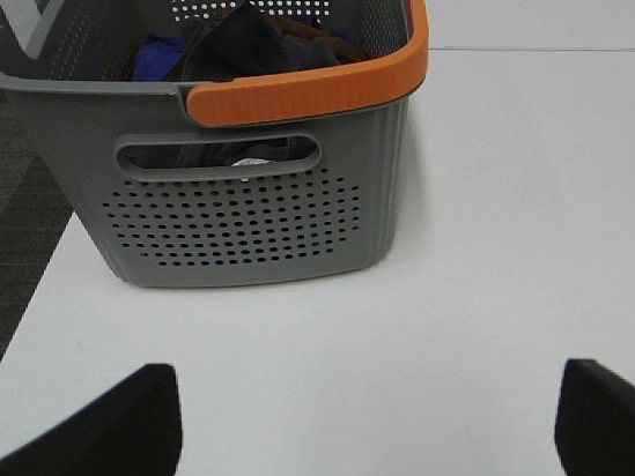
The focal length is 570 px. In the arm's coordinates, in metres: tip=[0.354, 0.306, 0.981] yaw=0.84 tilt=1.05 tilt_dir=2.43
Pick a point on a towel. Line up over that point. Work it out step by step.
Towel: pixel (237, 39)
Spot straight below the gripper: below the picture
Gap right in the picture ≈ -0.114 m
Gap up in the picture ≈ 0.406 m
Picture right, in the arm's axes = (cos(yaw), sin(yaw)) = (cos(0.84), sin(0.84)) = (0.667, 0.745)
Picture up, in the arm's axes = (-sin(yaw), cos(yaw)) = (-0.745, 0.667)
Move = gap right * picture right + gap up * picture up = -0.114 * (0.667, 0.745) + 0.406 * (-0.745, 0.667) = (-0.379, 0.186) m
Goal = tip + move = (0.354, 0.306) + (-0.379, 0.186) = (-0.025, 0.492) m
Length of the move = sqrt((-0.379)^2 + 0.186^2) = 0.422 m
Lined up before the move (within 0.02 m)? 0.422 >= 0.02, so no
